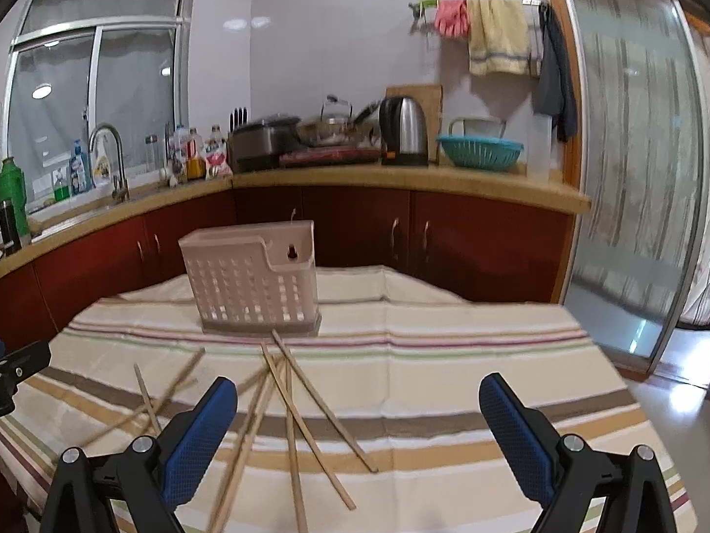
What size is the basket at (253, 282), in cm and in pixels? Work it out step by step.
Physical size ≈ 15.8 cm
Edges: (245, 224), (254, 334)
Apparent size = √((254 − 245)² + (334 − 224)²) = 110 px
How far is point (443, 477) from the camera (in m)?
0.218
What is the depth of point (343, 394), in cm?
31.7
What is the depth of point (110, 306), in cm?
51.5
